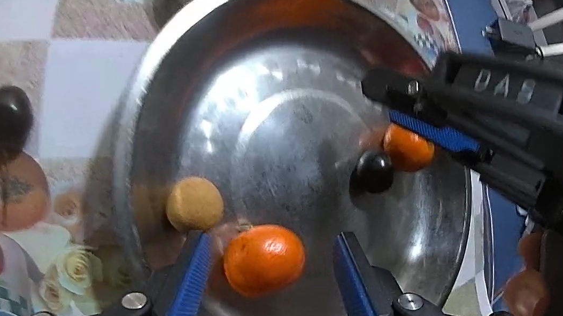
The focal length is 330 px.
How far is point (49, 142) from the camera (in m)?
0.131
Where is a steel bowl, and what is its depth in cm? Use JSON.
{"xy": [307, 168], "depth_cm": 19.2}
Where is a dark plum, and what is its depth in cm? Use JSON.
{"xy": [373, 172], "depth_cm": 18.8}
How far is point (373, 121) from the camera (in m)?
0.224
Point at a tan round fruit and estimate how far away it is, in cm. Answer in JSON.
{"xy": [194, 204], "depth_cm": 13.8}
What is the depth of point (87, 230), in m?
0.133
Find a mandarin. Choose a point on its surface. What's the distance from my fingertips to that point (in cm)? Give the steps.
Where the fingertips would meet: at (267, 237), depth ≈ 13.1 cm
Mandarin: at (264, 260), depth ≈ 13.4 cm
Ahead = object depth − fingertip depth = 13.4 − 13.1 = 0.3 cm
Right of the fingertips ≈ -0.1 cm
Down from the fingertips ≈ 1.1 cm
Total distance = √(ahead² + right² + down²) = √(0.3² + (-0.1)² + 1.1²) = 1.1 cm
